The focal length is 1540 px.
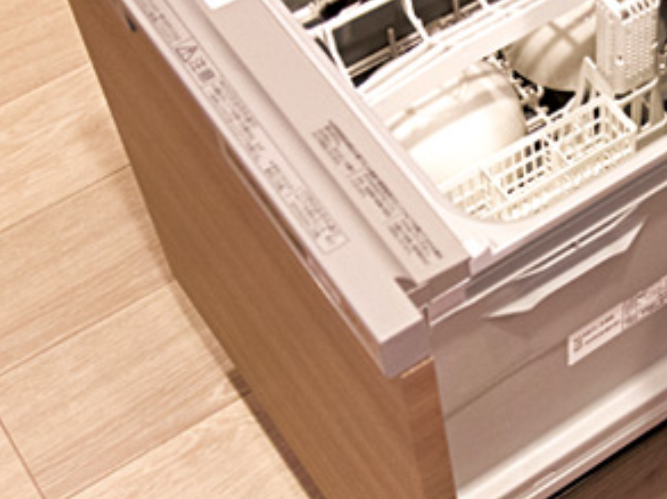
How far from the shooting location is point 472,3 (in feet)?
3.99

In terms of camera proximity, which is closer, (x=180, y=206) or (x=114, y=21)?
(x=114, y=21)

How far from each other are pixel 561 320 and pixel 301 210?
23 cm

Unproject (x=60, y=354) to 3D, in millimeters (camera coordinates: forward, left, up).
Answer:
(1604, 277, -106)

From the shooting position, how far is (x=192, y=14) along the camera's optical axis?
0.92 meters

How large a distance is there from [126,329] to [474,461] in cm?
62

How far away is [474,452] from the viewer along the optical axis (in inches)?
41.9

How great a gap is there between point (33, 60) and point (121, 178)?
22 cm

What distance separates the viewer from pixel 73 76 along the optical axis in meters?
1.82

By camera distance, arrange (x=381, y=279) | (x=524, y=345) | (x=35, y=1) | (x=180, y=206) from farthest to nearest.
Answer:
(x=35, y=1) > (x=180, y=206) > (x=524, y=345) > (x=381, y=279)

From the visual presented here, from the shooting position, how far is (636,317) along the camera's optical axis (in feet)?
3.44

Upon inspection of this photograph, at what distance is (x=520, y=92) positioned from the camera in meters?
1.18

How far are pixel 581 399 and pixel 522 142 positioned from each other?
7.9 inches

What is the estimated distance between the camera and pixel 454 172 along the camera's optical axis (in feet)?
3.55

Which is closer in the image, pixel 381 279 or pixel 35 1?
pixel 381 279

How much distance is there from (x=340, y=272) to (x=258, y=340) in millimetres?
407

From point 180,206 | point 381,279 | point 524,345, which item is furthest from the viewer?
point 180,206

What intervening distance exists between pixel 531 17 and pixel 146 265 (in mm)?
761

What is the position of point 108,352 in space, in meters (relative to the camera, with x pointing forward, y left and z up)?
(1.60, 0.23, -0.10)

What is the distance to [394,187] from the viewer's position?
821 mm

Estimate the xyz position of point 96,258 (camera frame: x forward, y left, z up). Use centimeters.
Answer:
(167, 25, -1)

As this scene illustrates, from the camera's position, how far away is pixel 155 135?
1126 millimetres

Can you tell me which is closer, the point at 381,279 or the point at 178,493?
the point at 381,279
